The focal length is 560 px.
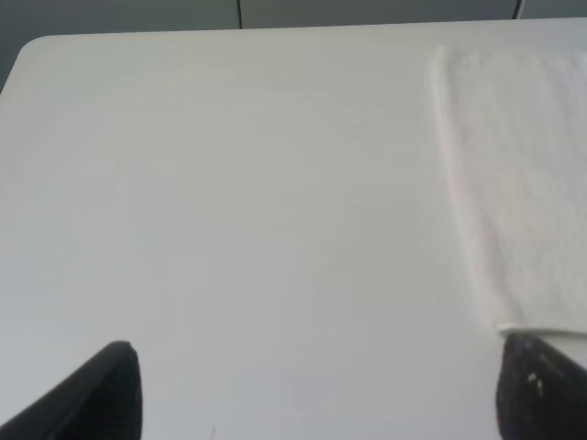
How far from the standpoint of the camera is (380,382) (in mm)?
382

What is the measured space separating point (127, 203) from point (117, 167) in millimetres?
48

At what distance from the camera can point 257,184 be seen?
49.9 centimetres

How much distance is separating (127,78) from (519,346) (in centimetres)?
56.6

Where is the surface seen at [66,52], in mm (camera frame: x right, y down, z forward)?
(-250, -182, 624)

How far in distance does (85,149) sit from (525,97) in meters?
0.434

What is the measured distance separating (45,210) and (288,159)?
21.6 cm

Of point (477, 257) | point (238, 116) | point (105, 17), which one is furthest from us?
point (105, 17)

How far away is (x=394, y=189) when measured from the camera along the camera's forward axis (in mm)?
497

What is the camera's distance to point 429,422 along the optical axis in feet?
1.197

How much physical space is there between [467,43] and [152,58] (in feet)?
1.163

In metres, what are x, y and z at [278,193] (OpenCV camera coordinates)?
(-0.013, -0.020, 0.493)

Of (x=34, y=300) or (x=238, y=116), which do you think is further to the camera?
(x=238, y=116)

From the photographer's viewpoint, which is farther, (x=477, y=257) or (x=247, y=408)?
(x=477, y=257)

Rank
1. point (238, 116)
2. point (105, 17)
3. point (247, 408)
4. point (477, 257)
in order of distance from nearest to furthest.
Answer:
point (247, 408) < point (477, 257) < point (238, 116) < point (105, 17)

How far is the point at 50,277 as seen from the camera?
0.436 m

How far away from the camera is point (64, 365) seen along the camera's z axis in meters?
0.389

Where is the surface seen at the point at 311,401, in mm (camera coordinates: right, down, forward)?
(13, 123, 373)

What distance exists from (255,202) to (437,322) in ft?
0.598

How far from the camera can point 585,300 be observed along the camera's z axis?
425mm

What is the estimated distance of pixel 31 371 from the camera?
38.6 cm

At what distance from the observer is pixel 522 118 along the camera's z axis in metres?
0.547
